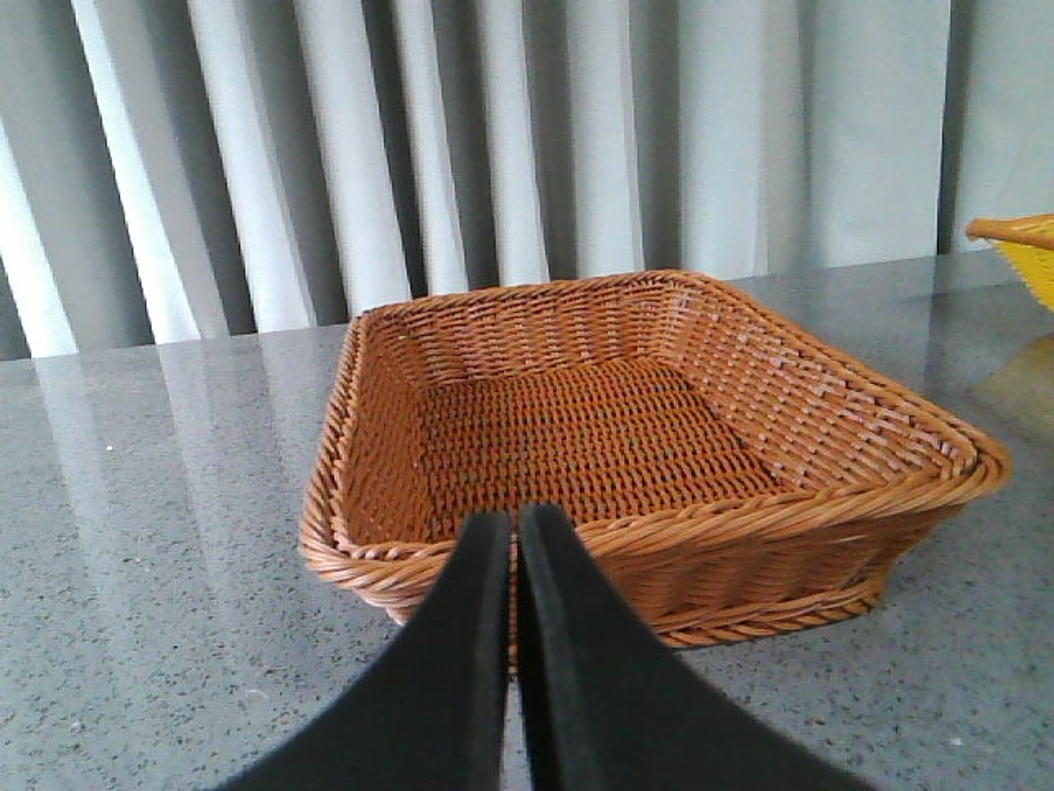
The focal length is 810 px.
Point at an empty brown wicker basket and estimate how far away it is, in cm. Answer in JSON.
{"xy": [824, 503], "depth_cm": 25.2}
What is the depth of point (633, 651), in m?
0.08
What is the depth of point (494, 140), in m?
0.72
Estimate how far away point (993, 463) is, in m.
0.27
